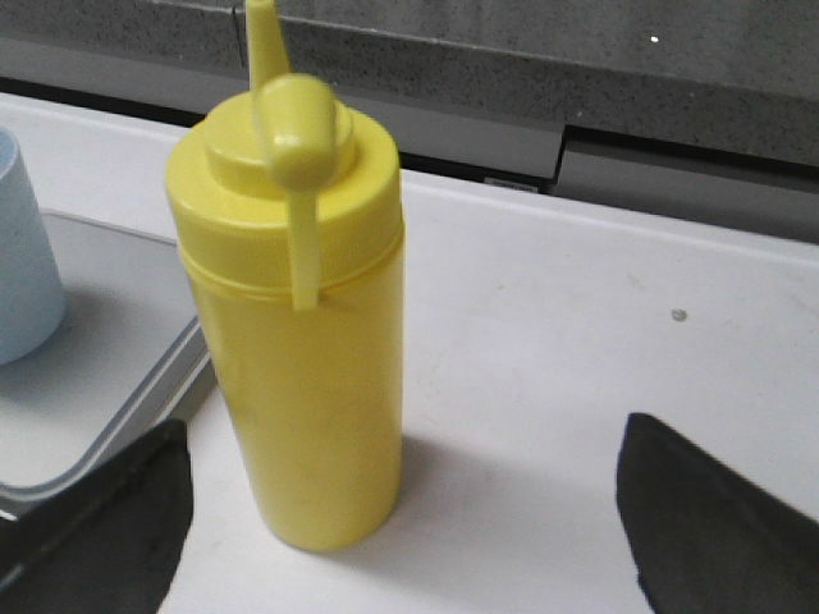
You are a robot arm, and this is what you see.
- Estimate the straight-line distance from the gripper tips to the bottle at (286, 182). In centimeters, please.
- approx 6.2 cm
